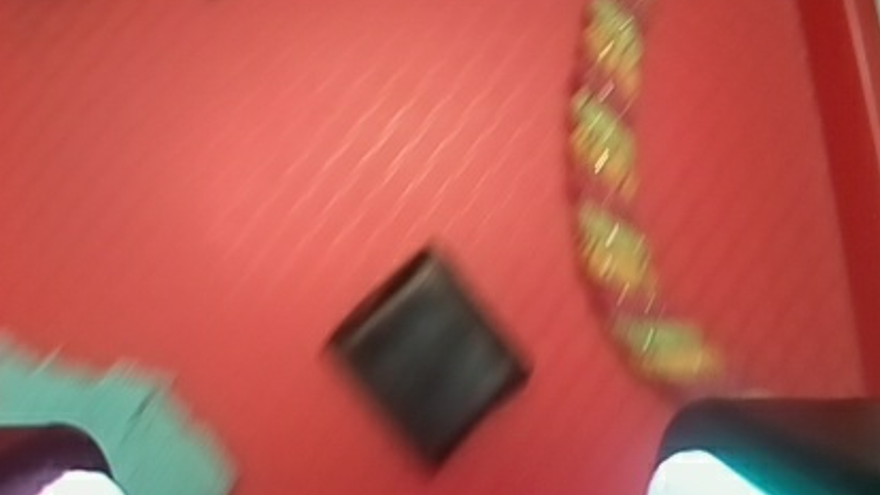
The small dark block located at (419, 345) has a depth from the camera of 193 mm.
Side to side, the width of the small dark block located at (419, 345) is about 38 mm.
